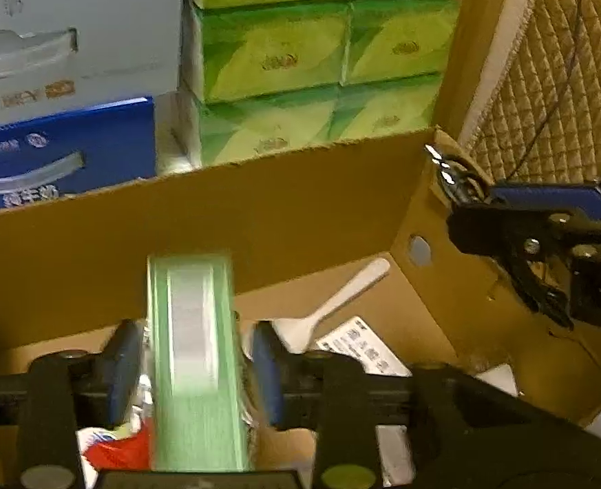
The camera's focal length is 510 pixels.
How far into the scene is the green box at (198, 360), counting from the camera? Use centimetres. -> 12.5cm
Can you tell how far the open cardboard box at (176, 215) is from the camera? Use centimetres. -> 28.4cm
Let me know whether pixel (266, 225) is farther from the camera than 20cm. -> yes
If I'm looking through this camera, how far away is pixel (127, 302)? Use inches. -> 12.7in
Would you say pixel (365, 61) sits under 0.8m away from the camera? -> yes
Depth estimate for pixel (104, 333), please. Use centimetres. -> 33.1cm
